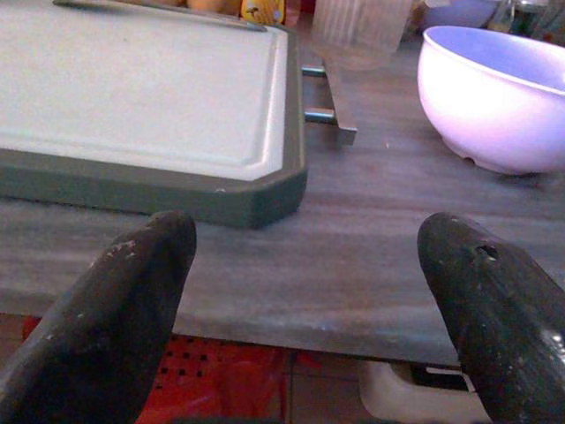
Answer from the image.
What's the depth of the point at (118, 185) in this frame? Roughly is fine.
0.14 m
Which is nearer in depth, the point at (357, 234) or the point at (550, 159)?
the point at (357, 234)
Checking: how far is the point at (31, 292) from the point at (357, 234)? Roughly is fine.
0.13 m
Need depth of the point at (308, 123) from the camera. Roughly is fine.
0.24 m
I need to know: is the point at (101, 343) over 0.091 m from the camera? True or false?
false
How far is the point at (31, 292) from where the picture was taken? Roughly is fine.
0.12 m
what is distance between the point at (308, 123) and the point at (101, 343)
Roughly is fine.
0.20 m
